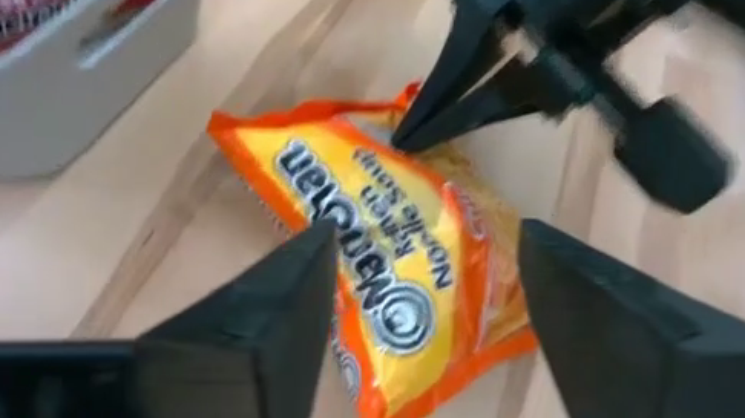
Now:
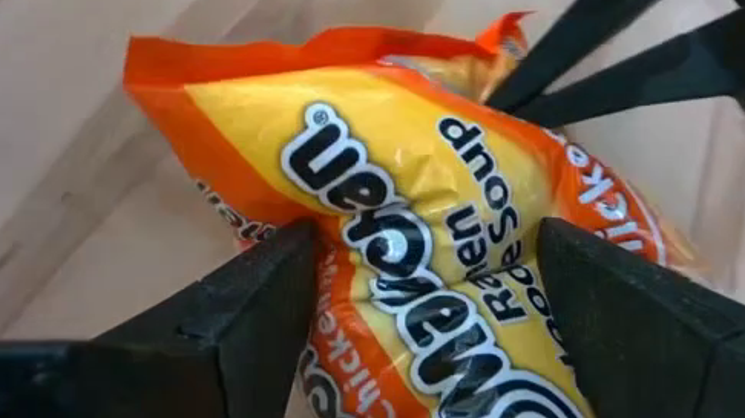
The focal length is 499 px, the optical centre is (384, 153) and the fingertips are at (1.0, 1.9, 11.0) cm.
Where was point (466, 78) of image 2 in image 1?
[387, 122]
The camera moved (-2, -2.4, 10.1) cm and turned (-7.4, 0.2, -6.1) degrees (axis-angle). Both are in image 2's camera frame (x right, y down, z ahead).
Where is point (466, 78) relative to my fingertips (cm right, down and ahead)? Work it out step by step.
Match in image 1: (387, 122)
Lens distortion: small
Without the rotation = (387, 122) rotated by (7.4, -0.2, 6.1) degrees = (392, 57)
Disparity in x = 392 - 466 = -74 px
Pixels from centre = 392 - 384 = 8 px
Depth = (focal length · move right - pixels from centre · move ahead) / disparity = (499 · (-2) - 8 · 10.1) / (-74) = (-998 - 80.8) / (-74) = -1078.8 / (-74) = 14.6 cm
Right of the camera = (x - centre x) · depth / focal length = (466 - 384) · 14.6 / 499 = 2.4 cm
Down from the camera = (y - centre y) · depth / focal length = (78 - 153) · 14.6 / 499 = -2.2 cm
From the fingertips = (right, down, depth) - fingertips = (2.4, -2.2, 14.6) - (1.0, 1.9, 11.0) = (1.4, -4.1, 3.6) cm
Would the fingertips close on that exact spot? no
